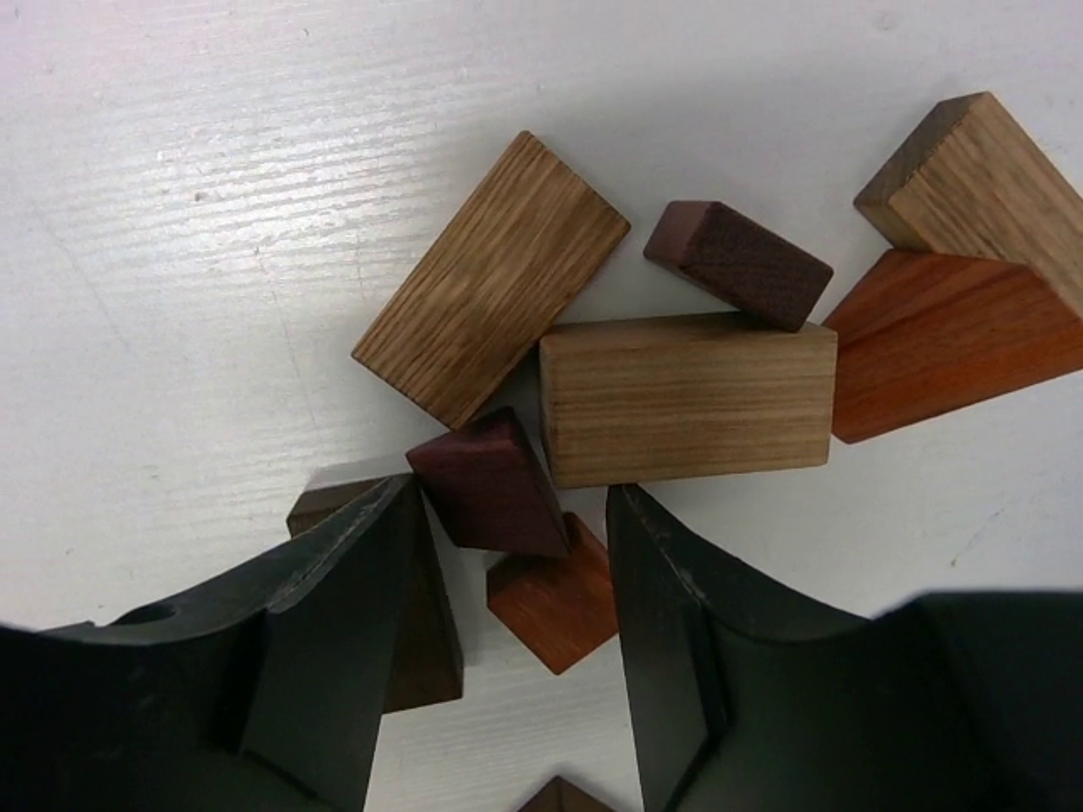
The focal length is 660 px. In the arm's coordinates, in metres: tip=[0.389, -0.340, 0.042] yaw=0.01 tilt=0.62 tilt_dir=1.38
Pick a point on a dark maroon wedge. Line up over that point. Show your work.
Dark maroon wedge: at (491, 491)
Spot straight below the gripper: (510, 491)
Gap right in the image ≈ -0.004 m
Gap up in the image ≈ 0.000 m
Image right, in the arm's axes = (cos(yaw), sin(yaw)) = (cos(0.01), sin(0.01)) = (1.000, 0.010)
Image up, in the arm's axes = (-sin(yaw), cos(yaw)) = (-0.010, 1.000)
Move = gap right · image right + gap up · image up = -0.004 · (1.000, 0.010) + 0.000 · (-0.010, 1.000) = (-0.004, 0.000) m
New position = tip + move = (0.389, -0.340) + (-0.004, 0.000) = (0.385, -0.340) m
Distance to move = √((-0.004)² + 0.000²) = 0.004 m
Lined up before moving (within 0.02 m)? 0.004 < 0.02, so yes
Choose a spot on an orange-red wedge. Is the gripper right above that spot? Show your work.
Orange-red wedge: at (948, 347)
Spot straight below the gripper: (510, 491)
Gap right in the image ≈ 0.091 m
Gap up in the image ≈ 0.033 m
Image right, in the arm's axes = (cos(yaw), sin(yaw)) = (cos(0.01), sin(0.01)) = (1.000, 0.010)
Image up, in the arm's axes = (-sin(yaw), cos(yaw)) = (-0.010, 1.000)
Move = gap right · image right + gap up · image up = 0.091 · (1.000, 0.010) + 0.033 · (-0.010, 1.000) = (0.091, 0.034) m
New position = tip + move = (0.389, -0.340) + (0.091, 0.034) = (0.480, -0.306) m
Distance to move = √(0.091² + 0.034²) = 0.097 m
Lined up (within 0.02 m)? 0.097 ≥ 0.02, so no
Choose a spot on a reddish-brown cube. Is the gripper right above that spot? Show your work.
Reddish-brown cube: at (560, 604)
Spot straight below the gripper: (510, 491)
Gap right in the image ≈ 0.013 m
Gap up in the image ≈ -0.032 m
Image right, in the arm's axes = (cos(yaw), sin(yaw)) = (cos(0.01), sin(0.01)) = (1.000, 0.010)
Image up, in the arm's axes = (-sin(yaw), cos(yaw)) = (-0.010, 1.000)
Move = gap right · image right + gap up · image up = 0.013 · (1.000, 0.010) + (-0.032) · (-0.010, 1.000) = (0.013, -0.032) m
New position = tip + move = (0.389, -0.340) + (0.013, -0.032) = (0.402, -0.372) m
Distance to move = √(0.013² + (-0.032)²) = 0.035 m
Lined up (within 0.02 m)? 0.035 ≥ 0.02, so no
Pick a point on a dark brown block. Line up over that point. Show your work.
Dark brown block: at (425, 631)
Spot straight below the gripper: (510, 491)
Gap right in the image ≈ -0.020 m
Gap up in the image ≈ -0.037 m
Image right, in the arm's axes = (cos(yaw), sin(yaw)) = (cos(0.01), sin(0.01)) = (1.000, 0.010)
Image up, in the arm's axes = (-sin(yaw), cos(yaw)) = (-0.010, 1.000)
Move = gap right · image right + gap up · image up = -0.020 · (1.000, 0.010) + (-0.037) · (-0.010, 1.000) = (-0.020, -0.037) m
New position = tip + move = (0.389, -0.340) + (-0.020, -0.037) = (0.369, -0.377) m
Distance to move = √((-0.020)² + (-0.037)²) = 0.042 m
Lined up before moving (within 0.02 m)? 0.042 ≥ 0.02, so no
